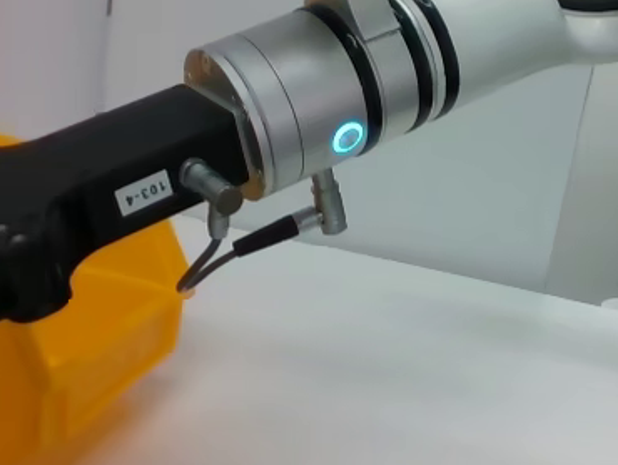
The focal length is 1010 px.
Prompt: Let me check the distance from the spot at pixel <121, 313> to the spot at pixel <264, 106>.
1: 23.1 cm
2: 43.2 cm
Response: 1

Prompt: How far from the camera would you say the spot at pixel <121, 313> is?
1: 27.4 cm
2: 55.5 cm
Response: 2

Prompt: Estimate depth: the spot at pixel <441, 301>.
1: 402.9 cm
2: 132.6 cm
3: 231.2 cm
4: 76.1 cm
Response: 4

